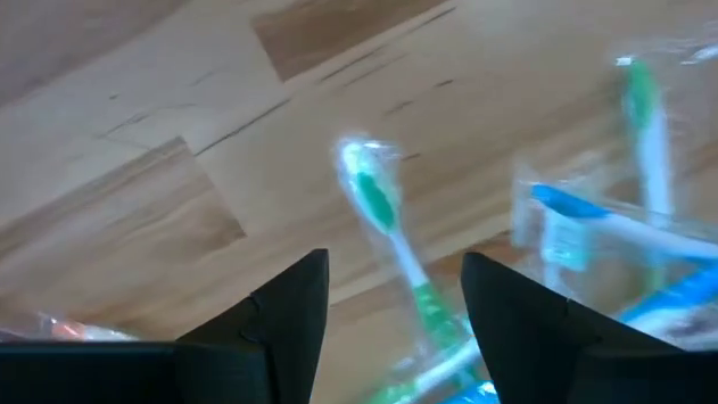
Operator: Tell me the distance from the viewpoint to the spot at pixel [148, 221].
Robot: 13.6 cm
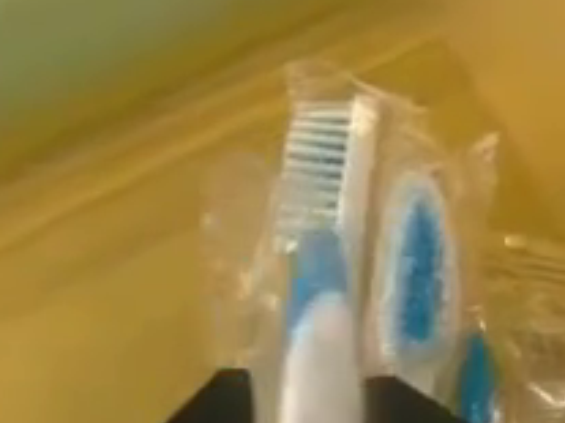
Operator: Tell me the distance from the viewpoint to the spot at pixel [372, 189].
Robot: 13.8 cm
